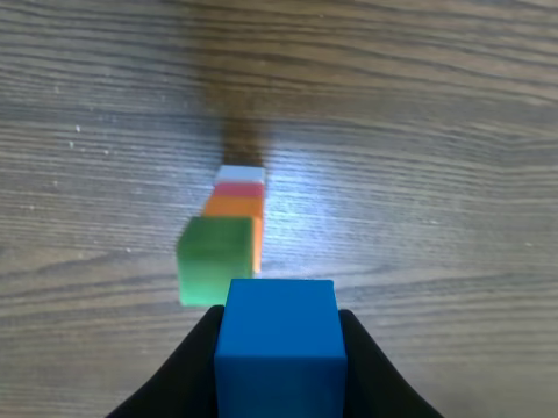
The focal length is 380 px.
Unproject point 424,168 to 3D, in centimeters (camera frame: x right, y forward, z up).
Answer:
(8.8, 23.0, 2.4)

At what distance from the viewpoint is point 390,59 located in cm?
20.9

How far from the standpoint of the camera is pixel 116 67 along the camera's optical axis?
21.1 cm

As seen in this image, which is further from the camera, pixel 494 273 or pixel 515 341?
pixel 515 341

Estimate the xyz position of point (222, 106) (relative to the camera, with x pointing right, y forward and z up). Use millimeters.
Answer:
(-32, 217, 59)

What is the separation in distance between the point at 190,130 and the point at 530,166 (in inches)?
8.09

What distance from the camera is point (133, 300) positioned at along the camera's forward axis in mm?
261

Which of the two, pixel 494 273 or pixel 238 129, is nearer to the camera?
pixel 238 129

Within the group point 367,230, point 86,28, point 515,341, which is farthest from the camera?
point 515,341

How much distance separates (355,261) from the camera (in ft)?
0.825

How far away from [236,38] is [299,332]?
174 mm

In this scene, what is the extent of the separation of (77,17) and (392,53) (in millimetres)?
170

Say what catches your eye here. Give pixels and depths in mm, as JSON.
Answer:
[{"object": "blue cube", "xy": [280, 331], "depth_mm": 81}, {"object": "orange cube", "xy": [235, 209], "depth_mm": 170}, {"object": "green cube", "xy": [216, 258], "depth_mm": 139}]

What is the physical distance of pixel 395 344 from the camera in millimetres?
275

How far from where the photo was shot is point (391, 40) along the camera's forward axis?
0.206 meters

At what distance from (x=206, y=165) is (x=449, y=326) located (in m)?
0.203

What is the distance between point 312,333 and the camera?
8.2cm

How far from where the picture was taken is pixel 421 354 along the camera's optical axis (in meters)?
0.278
